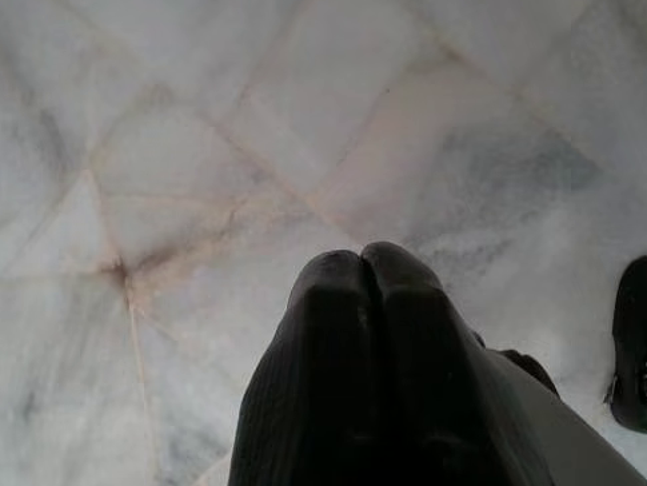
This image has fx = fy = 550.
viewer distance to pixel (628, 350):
0.587 m
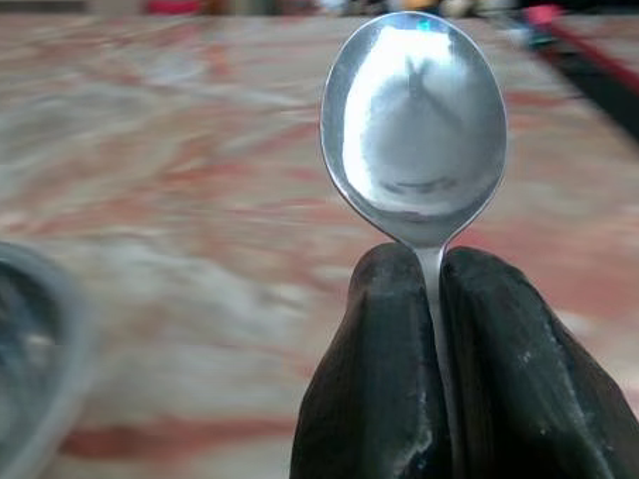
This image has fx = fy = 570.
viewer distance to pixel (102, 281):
0.270 m
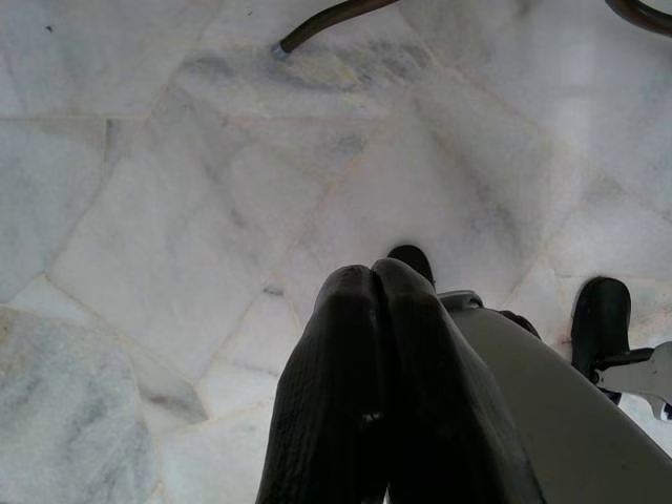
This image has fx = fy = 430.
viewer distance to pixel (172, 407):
0.671 m
